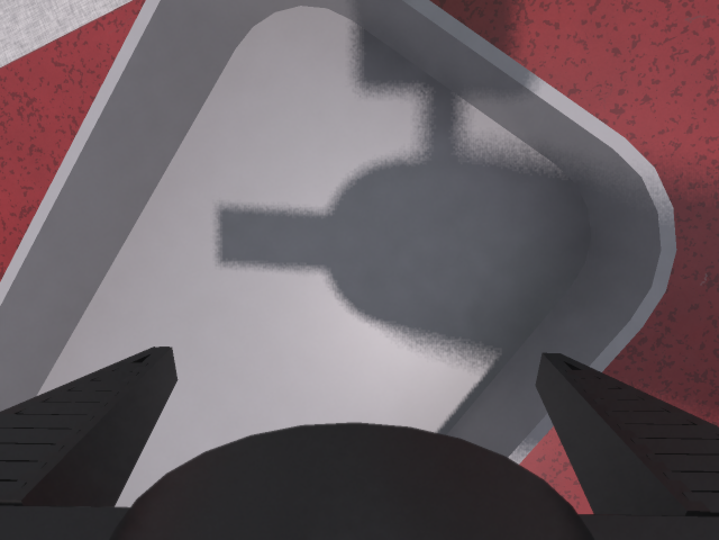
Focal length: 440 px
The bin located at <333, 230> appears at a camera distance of 20.2 cm.
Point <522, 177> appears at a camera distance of 18.8 cm.
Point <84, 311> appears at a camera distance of 22.4 cm.
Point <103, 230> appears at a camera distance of 19.5 cm.
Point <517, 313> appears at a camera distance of 19.7 cm.
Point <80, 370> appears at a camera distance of 23.0 cm.
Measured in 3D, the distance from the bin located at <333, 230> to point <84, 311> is 13.6 cm.
